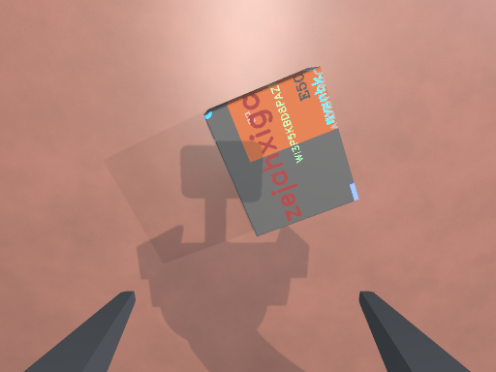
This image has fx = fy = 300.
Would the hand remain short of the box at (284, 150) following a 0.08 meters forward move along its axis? Yes
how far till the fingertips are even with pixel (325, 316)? 0.146 meters
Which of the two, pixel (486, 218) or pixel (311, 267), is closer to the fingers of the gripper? Pixel (311, 267)
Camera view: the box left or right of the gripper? Right
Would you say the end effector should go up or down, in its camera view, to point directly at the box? Up
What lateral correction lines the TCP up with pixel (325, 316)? 0.073 meters to the right
